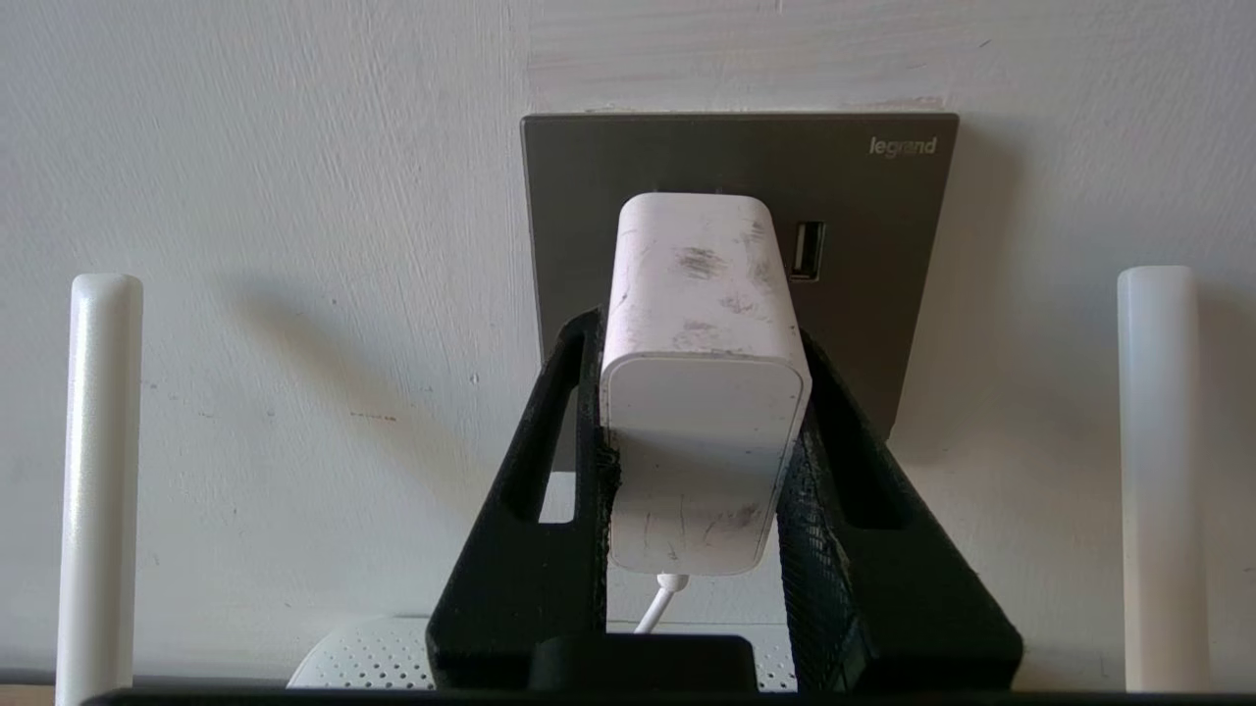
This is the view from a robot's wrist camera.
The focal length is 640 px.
Is the breadth of the adapter smaller than 40 mm? True or false?
True.

What is the maximum extent of the adapter? Measure in mm. Just the number.
69

Is the wall socket nearer to the camera than the adapter, or the other way round?
adapter

